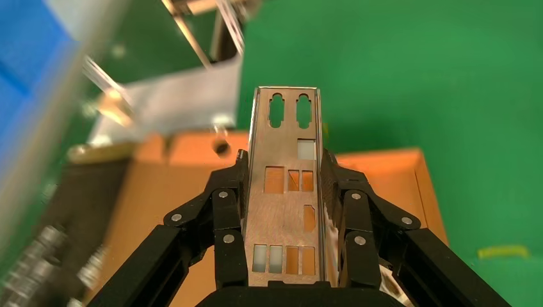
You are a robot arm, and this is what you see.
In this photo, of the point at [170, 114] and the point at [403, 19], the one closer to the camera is the point at [403, 19].
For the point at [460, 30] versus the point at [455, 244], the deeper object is the point at [460, 30].
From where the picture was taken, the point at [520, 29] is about 17 inches away.
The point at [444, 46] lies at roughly 18 inches from the camera.
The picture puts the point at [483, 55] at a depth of 17 inches.
